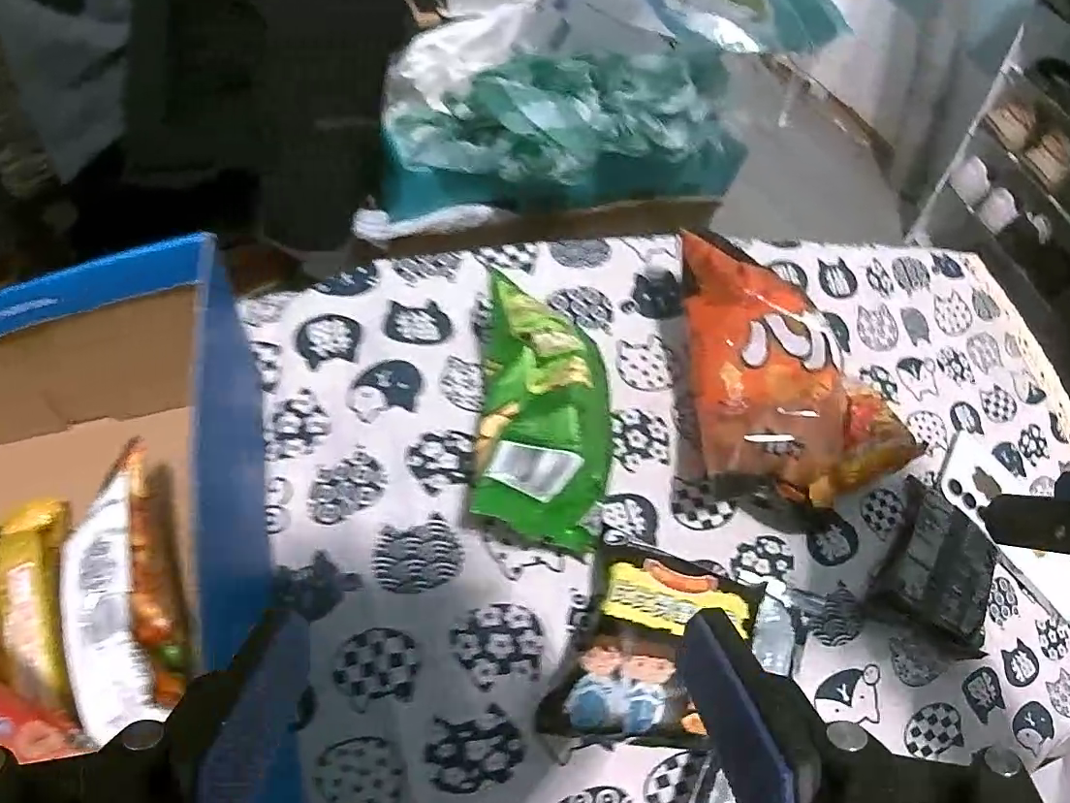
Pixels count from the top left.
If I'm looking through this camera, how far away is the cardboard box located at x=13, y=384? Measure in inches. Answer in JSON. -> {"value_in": 9.4}
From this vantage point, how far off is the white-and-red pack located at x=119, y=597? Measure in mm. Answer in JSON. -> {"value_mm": 189}
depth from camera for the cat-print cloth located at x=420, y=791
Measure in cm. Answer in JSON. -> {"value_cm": 20.8}
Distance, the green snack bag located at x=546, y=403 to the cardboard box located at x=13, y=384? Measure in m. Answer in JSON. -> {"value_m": 0.279}
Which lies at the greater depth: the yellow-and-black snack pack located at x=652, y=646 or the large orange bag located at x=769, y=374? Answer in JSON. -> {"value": "large orange bag"}
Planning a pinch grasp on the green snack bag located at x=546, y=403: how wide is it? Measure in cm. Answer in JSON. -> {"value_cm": 6.0}
